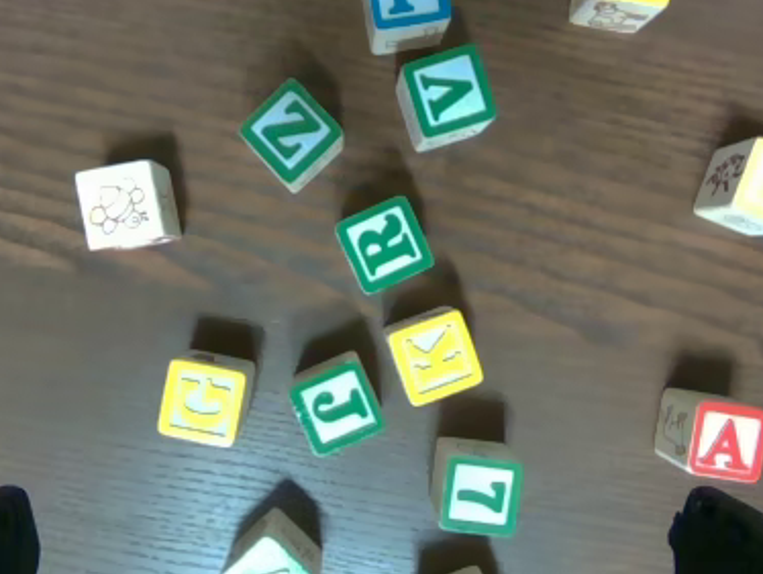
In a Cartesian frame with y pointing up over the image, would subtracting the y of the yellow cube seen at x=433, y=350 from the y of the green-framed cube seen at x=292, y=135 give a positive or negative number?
positive
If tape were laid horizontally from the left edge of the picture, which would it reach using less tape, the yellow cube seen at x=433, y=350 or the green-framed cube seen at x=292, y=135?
the green-framed cube
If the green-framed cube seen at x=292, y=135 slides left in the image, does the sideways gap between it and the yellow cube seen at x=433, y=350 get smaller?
no
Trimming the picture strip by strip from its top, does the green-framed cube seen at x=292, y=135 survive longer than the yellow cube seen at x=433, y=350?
no
